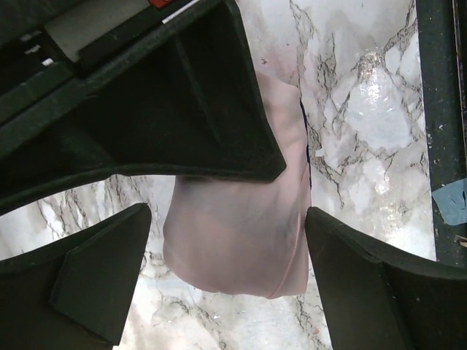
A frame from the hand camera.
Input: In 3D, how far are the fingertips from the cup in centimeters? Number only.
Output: not visible
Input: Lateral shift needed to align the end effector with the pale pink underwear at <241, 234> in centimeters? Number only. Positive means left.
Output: -0.9
